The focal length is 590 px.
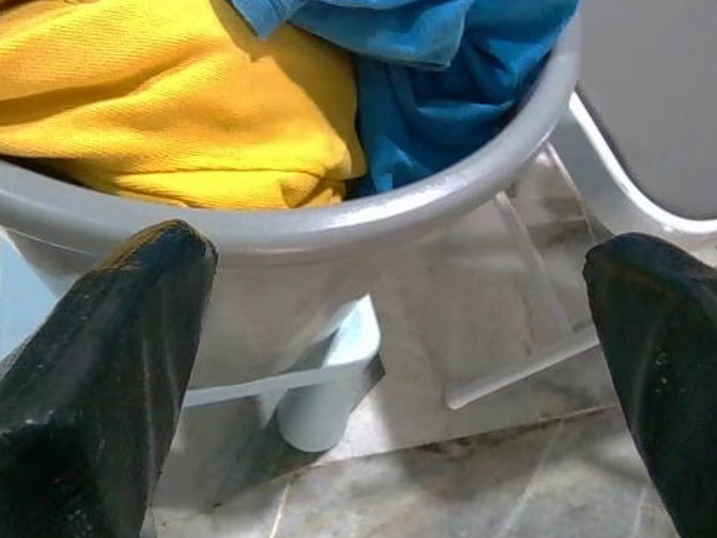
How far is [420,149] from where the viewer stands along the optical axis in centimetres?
25.7

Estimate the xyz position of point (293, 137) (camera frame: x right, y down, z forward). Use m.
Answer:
(-0.024, -0.049, 0.213)

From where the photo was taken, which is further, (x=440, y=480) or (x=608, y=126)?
(x=440, y=480)

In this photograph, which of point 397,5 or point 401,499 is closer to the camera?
point 397,5

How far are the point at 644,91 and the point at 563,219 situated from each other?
20.00 inches

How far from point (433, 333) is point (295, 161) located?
27.97 inches

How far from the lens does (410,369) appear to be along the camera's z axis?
864 mm

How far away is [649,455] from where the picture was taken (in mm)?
86

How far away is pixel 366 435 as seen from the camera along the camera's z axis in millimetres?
811

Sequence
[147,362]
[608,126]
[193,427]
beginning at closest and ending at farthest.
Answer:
1. [147,362]
2. [608,126]
3. [193,427]

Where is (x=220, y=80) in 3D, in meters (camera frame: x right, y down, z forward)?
(-0.046, -0.063, 0.191)

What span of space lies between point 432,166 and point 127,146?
13.6cm

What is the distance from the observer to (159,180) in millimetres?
184

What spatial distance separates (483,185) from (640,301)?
12.7cm

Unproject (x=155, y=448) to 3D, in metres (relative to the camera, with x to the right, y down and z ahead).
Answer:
(-0.028, 0.024, 0.080)

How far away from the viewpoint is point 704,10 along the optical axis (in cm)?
68.2

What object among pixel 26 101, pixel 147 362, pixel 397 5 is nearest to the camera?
pixel 147 362

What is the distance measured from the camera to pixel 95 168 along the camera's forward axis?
0.176 meters

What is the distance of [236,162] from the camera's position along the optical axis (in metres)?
0.197

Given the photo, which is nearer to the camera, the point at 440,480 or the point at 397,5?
the point at 397,5

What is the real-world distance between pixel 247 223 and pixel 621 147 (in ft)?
1.413

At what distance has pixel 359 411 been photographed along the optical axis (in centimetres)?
82.3

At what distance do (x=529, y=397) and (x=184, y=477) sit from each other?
1.635 feet
